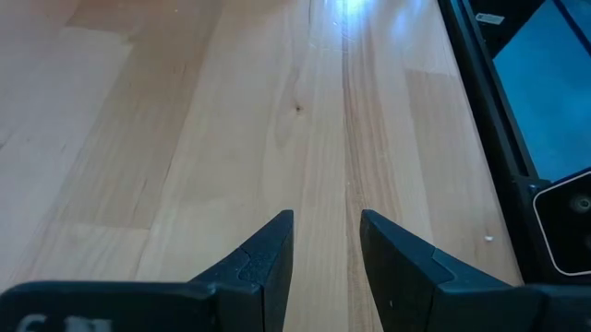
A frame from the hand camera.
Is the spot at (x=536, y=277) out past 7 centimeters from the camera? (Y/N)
Y
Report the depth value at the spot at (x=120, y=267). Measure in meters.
Estimated at 0.130 meters.
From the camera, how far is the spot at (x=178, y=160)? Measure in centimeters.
It's roughly 16.0 centimeters from the lens.
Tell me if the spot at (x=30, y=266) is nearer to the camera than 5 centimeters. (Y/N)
N
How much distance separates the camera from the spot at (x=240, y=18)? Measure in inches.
8.9 inches or so.
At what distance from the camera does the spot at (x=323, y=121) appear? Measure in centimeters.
Maybe 18.8 centimeters.
